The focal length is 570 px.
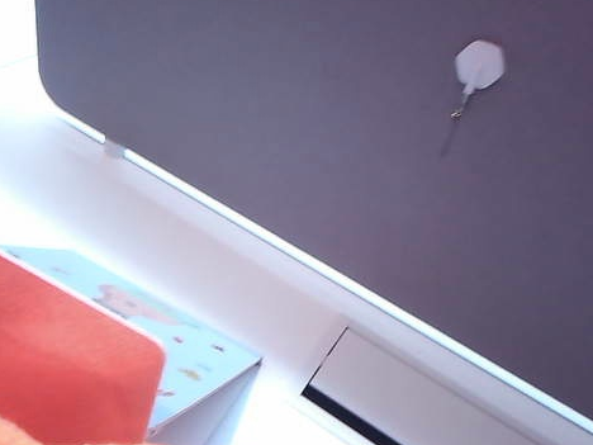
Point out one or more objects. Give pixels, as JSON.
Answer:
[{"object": "mirror", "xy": [6, 332]}]

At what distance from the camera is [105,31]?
535mm

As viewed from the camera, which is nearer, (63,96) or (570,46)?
(570,46)

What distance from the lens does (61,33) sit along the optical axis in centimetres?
56.4

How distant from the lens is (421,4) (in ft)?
1.286

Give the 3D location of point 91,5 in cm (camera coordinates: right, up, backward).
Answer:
(-18.6, 19.6, -52.7)

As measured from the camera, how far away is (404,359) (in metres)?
0.506

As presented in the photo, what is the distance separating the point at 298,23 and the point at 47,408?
1.056 ft

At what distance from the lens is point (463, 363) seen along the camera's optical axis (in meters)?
0.521

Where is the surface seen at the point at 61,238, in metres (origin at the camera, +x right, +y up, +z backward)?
(-0.212, -0.015, -0.511)

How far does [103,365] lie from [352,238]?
1.059 feet

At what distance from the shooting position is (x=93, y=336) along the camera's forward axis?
0.722 ft

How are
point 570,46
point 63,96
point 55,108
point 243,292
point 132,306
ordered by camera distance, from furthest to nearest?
point 55,108
point 63,96
point 243,292
point 132,306
point 570,46

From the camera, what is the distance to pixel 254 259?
55.5 centimetres

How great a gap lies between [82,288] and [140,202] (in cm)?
18.3

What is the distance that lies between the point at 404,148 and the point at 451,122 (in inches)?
1.65

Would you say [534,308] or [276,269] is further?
[276,269]

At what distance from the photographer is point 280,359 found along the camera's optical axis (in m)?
0.472
